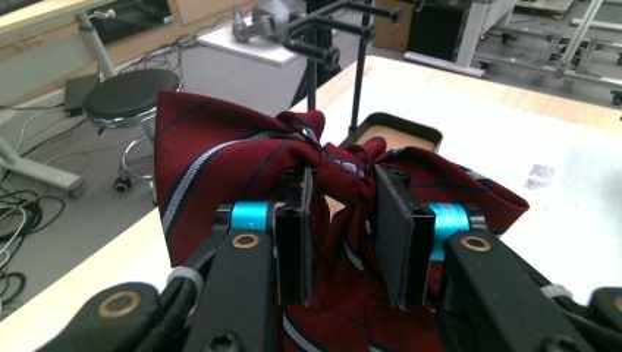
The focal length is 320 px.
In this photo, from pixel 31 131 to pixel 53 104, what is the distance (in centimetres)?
26.5

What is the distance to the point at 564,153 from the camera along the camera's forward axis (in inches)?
15.68

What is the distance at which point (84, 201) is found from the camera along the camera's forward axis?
126.3 cm

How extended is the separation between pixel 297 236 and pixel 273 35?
242.0cm

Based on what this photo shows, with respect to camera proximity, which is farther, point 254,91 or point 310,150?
point 254,91

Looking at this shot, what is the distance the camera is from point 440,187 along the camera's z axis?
3.61 inches

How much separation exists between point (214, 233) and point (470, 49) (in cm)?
214.3

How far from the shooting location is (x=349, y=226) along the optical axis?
0.097 metres

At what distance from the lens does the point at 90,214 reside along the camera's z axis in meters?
1.211

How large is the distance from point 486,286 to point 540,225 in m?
0.338

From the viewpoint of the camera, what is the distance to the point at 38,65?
137.0cm

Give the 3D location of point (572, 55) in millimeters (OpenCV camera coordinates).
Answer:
(1384, -641, 1672)

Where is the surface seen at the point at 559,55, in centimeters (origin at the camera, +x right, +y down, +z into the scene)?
(148.0, -72.2, 188.1)

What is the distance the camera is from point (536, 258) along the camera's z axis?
0.294 meters

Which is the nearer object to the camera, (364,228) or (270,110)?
(364,228)

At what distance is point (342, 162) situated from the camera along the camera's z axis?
0.321 ft

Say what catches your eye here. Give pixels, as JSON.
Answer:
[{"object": "striped dark red bow tie", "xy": [294, 160]}]

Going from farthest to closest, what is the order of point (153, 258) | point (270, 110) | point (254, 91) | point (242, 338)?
point (254, 91)
point (270, 110)
point (153, 258)
point (242, 338)
